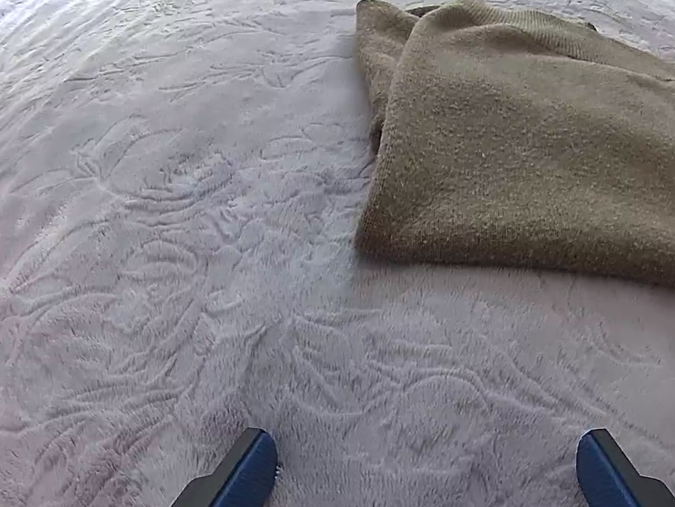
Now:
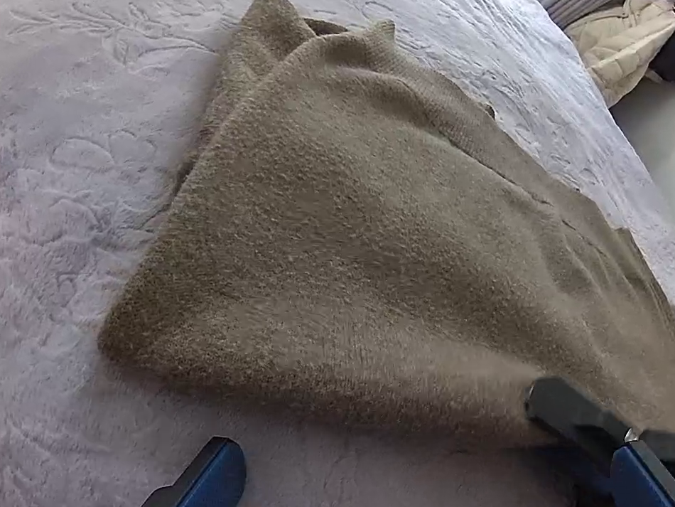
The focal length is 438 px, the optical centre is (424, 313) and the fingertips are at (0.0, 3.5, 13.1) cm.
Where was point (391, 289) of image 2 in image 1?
[570, 158]
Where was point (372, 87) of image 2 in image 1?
[486, 36]
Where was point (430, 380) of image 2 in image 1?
[615, 227]
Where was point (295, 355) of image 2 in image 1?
[509, 218]
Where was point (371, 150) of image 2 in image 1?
[510, 76]
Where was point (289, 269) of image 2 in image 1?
[485, 162]
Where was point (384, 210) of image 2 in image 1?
[539, 110]
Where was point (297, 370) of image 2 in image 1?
[513, 227]
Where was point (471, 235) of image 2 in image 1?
[615, 111]
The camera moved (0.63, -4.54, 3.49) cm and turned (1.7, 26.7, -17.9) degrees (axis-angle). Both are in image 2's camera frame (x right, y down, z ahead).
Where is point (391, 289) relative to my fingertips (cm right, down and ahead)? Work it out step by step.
Match in image 1: (570, 158)
Lens distortion: too large to triangulate
Estimated depth ≈ 16.2 cm
Right of the camera = (x - centre x) * depth / focal length = (391 - 424) * 16.2 / 438 = -1.2 cm
Down from the camera = (y - centre y) * depth / focal length = (289 - 313) * 16.2 / 438 = -0.9 cm
Offset = (right, down, depth) - fingertips = (-1.2, -0.9, 16.2) - (0.0, 3.5, 13.1) = (-1.2, -4.4, 3.1) cm
Would closing now pinch that exact spot? no
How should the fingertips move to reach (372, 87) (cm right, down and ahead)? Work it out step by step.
Match in image 1: (486, 36)
Lens distortion: too large to triangulate
Estimated depth ≈ 21.2 cm
Right of the camera ≈ -2.8 cm
Down from the camera ≈ -12.1 cm
Offset = (right, down, depth) - fingertips = (-2.8, -12.1, 21.2) - (0.0, 3.5, 13.1) = (-2.8, -15.6, 8.1) cm
Would closing now pinch that exact spot? no
